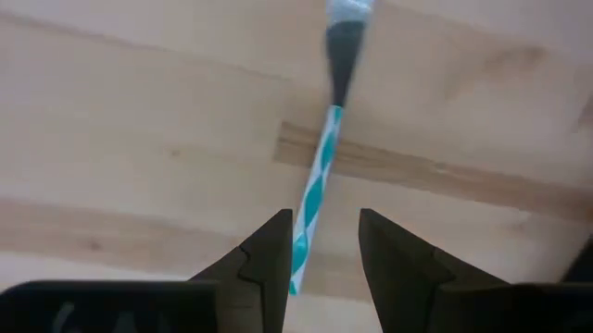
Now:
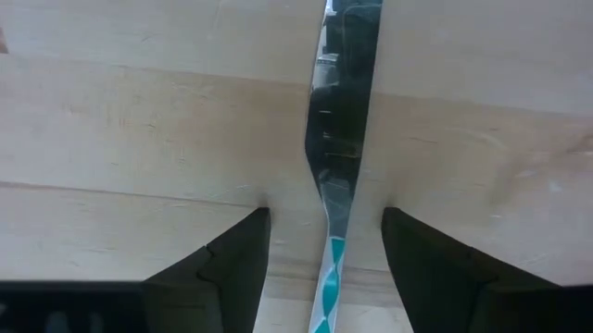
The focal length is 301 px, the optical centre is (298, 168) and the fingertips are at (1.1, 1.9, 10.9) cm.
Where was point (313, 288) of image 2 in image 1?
[311, 157]
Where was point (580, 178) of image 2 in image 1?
[499, 84]
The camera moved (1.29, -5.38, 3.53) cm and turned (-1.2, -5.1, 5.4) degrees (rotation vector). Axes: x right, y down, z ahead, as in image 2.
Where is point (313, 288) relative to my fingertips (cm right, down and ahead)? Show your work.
Same point in image 1: (311, 157)
Lens distortion: small
With the camera's turn undone = (311, 157) rotated by (1.2, 5.1, -5.4) degrees = (337, 148)
Parallax in y = 148 - 288 = -140 px
Pixels from centre = 148 - 168 = -20 px
Depth = (focal length · move down - pixels from centre · move ahead) / parallax = (301 · (-5.38) - (-20) · 3.53) / (-140) = (-1619.38 - (-70.6)) / (-140) = -1548.78 / (-140) = 11.1 cm
Right of the camera = (x - centre x) · depth / focal length = (313 - 298) · 11.1 / 301 = 0.6 cm
Down from the camera = (y - centre y) · depth / focal length = (288 - 168) · 11.1 / 301 = 4.4 cm
Offset = (right, down, depth) - fingertips = (0.6, 4.4, 11.1) - (1.1, 1.9, 10.9) = (-0.5, 2.5, 0.2) cm
Would the fingertips close on that exact spot? no
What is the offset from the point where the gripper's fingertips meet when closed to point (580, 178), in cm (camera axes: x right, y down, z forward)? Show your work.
Same point in image 1: (499, 84)
Lens distortion: small
With the camera's turn undone = (499, 84) rotated by (1.2, 5.1, -5.4) degrees = (532, 50)
Parallax in y = 50 - 178 = -128 px
Pixels from centre = 50 - 168 = -118 px
Depth = (focal length · move down - pixels from centre · move ahead) / parallax = (301 · (-5.38) - (-118) · 3.53) / (-128) = (-1619.38 - (-416.54)) / (-128) = -1202.84 / (-128) = 9.4 cm
Right of the camera = (x - centre x) · depth / focal length = (580 - 298) · 9.4 / 301 = 8.8 cm
Down from the camera = (y - centre y) · depth / focal length = (178 - 168) · 9.4 / 301 = 0.3 cm
Offset = (right, down, depth) - fingertips = (8.8, 0.3, 9.4) - (1.1, 1.9, 10.9) = (7.7, -1.6, -1.5) cm
Would the fingertips close on that exact spot? no
